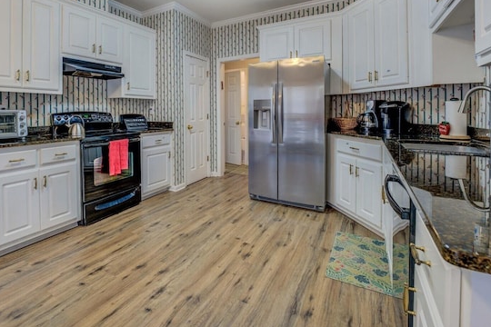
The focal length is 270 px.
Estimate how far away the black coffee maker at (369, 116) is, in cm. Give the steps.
Edges: (370, 99), (370, 135)
True size ≈ 38.9 cm
Size in the image = 135 - 99 = 36 px
Distance = focal length · true size / size in the image = 270 · 38.9 / 36 = 291.8 cm
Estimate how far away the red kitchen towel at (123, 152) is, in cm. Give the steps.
Edges: (123, 138), (123, 170)
True size ≈ 35.9 cm
Size in the image = 170 - 138 = 32 px
Distance = focal length · true size / size in the image = 270 · 35.9 / 32 = 302.9 cm
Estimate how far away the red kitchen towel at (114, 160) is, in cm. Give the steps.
Edges: (114, 140), (115, 175)
True size ≈ 38.9 cm
Size in the image = √((115 - 114)² + (175 - 140)²) = 35 px
Distance = focal length · true size / size in the image = 270 · 38.9 / 35 = 300.1 cm
